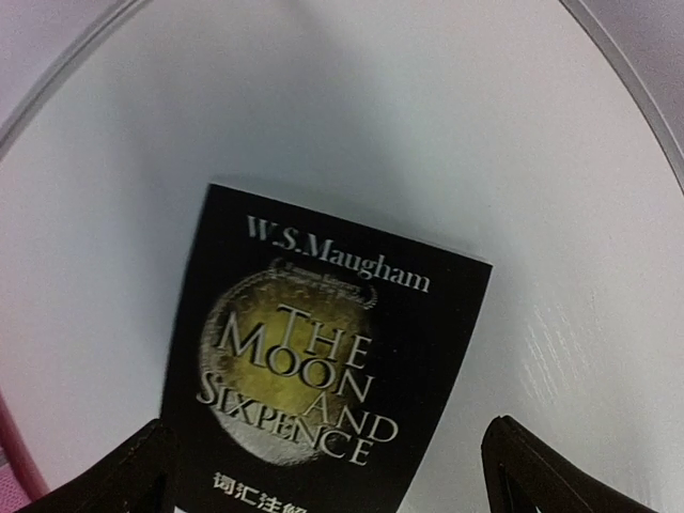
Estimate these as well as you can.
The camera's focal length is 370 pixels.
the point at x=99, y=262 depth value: 15 cm.
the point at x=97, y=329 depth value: 15 cm.
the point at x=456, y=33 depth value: 12 cm.
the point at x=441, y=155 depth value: 13 cm.
